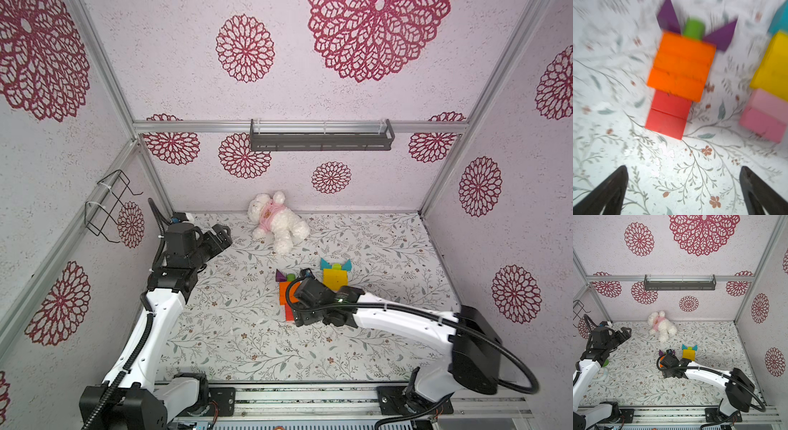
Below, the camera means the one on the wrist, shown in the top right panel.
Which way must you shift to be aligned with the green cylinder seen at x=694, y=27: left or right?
right
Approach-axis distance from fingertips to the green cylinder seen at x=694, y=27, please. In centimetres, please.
16.0 centimetres
